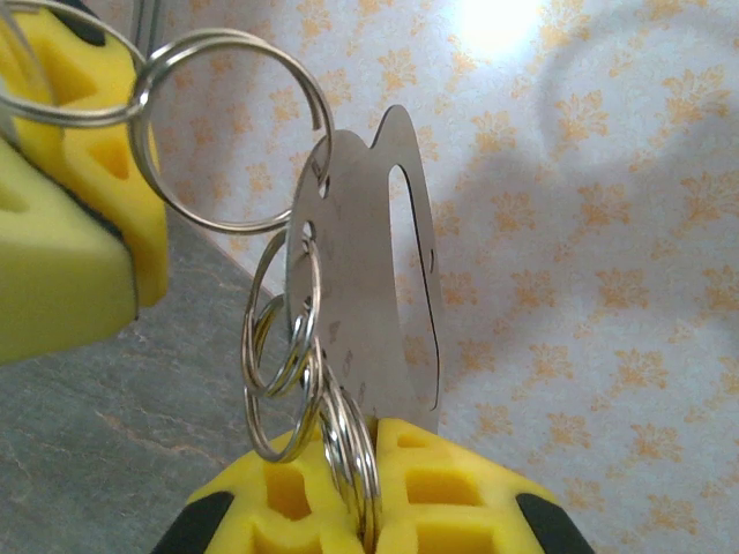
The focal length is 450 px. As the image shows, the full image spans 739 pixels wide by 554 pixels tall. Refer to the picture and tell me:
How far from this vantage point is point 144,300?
61 millimetres

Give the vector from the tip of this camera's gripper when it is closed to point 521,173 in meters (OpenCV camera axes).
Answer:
(0.166, -0.148, 0.415)

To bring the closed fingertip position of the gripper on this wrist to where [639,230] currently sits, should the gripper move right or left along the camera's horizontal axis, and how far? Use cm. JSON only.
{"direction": "right", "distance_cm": 27.4}

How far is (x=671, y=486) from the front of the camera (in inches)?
20.44

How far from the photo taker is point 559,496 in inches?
23.53

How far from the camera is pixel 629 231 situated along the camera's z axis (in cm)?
46.8

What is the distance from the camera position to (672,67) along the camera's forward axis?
41.2 cm

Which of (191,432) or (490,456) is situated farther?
(490,456)

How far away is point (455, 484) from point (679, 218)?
479 mm

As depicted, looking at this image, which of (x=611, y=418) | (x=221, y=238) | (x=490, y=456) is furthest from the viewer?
(x=221, y=238)

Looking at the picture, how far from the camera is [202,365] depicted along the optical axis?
0.599 m

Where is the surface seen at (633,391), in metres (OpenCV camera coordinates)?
(0.296, 0.136, 0.512)

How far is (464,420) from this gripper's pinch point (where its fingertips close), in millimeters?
589

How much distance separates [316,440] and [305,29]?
63.2 centimetres

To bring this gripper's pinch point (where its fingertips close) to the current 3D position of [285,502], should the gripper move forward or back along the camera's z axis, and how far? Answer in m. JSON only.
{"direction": "back", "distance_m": 0.022}

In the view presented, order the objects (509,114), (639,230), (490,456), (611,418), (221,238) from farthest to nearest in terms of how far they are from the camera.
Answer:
(221,238), (490,456), (611,418), (509,114), (639,230)

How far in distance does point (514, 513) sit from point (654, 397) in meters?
0.544

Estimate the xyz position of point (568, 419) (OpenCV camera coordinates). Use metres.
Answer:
(0.243, 0.183, 0.561)

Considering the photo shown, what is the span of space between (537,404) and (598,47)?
0.414 meters

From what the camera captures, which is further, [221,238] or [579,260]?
[221,238]

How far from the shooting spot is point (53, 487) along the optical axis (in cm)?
42.5

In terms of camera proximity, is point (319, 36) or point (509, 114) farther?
point (319, 36)

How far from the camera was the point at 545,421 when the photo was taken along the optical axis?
22.78 inches

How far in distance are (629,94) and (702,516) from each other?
47.5cm

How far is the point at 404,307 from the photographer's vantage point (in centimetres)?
64.1

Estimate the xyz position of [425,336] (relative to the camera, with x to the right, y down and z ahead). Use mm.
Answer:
(72, 89, 636)

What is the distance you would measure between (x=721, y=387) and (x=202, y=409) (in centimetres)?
57.9
